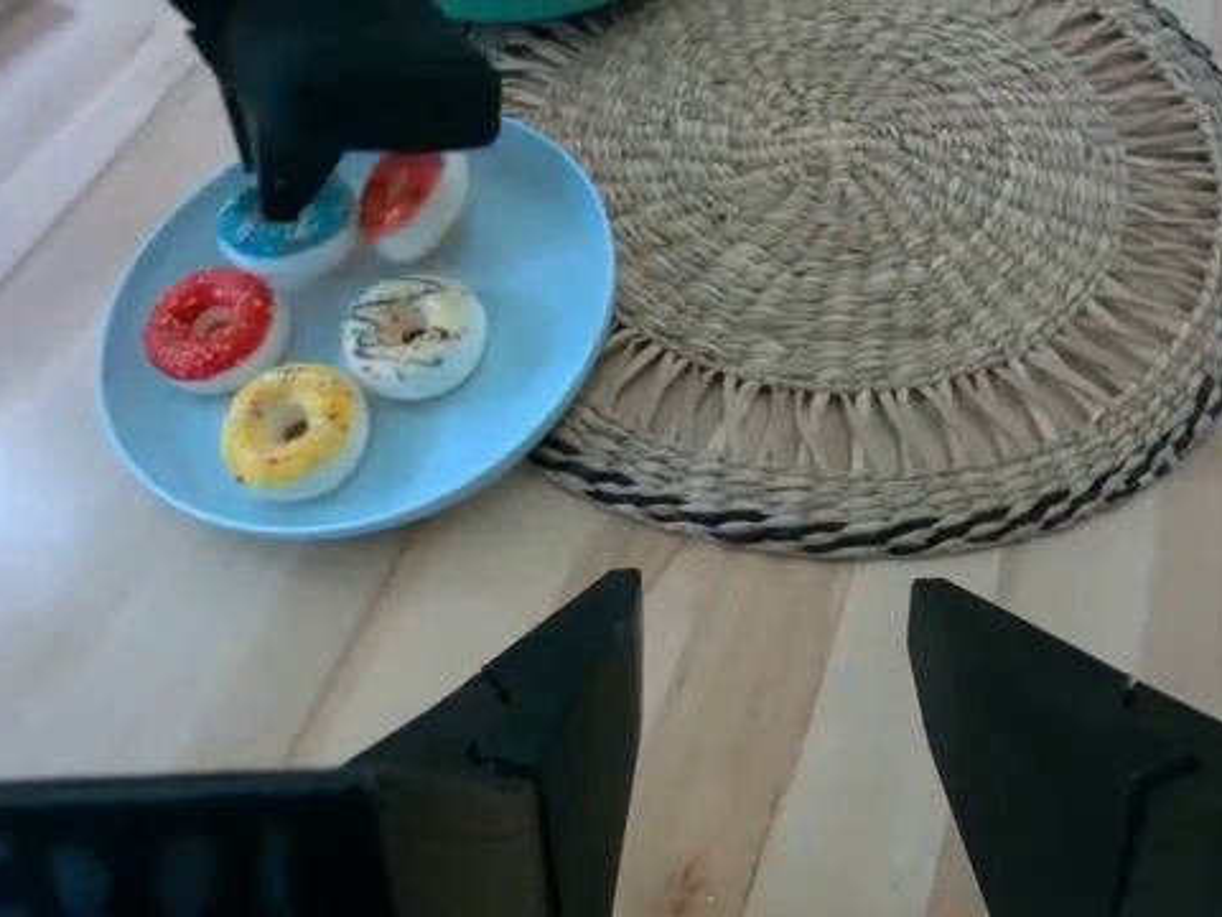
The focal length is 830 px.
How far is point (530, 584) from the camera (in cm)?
26.2
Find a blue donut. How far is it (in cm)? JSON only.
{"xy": [260, 240], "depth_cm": 30.4}
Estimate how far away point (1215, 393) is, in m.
0.288
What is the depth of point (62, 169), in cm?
35.4
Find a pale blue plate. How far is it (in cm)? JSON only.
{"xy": [528, 250], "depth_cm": 31.3}
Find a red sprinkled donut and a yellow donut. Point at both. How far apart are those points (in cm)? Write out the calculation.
Red sprinkled donut: pixel (210, 322), depth ≈ 29.2 cm
Yellow donut: pixel (294, 434), depth ≈ 27.7 cm
Offset across the image ≈ 5.6 cm
Depth offset = 29.2 − 27.7 = 1.5 cm
Straight-line distance = √(offset across the image² + depth offset²) = √(5.6² + 1.5²) = 5.8 cm
